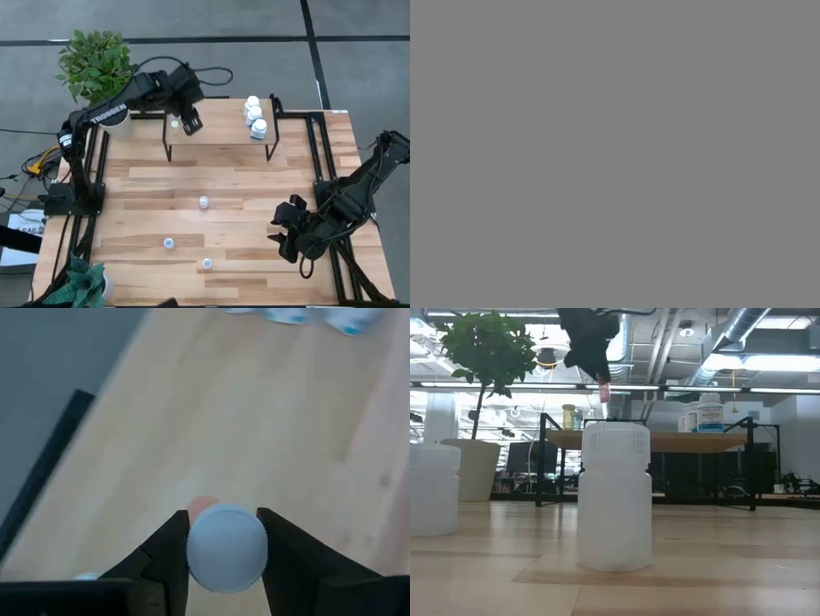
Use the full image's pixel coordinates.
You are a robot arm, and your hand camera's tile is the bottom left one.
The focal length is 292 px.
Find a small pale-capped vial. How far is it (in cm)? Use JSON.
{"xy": [226, 548], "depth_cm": 9.1}
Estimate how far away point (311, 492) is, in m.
0.361
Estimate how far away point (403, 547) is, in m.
0.338
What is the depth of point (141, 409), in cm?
24.4
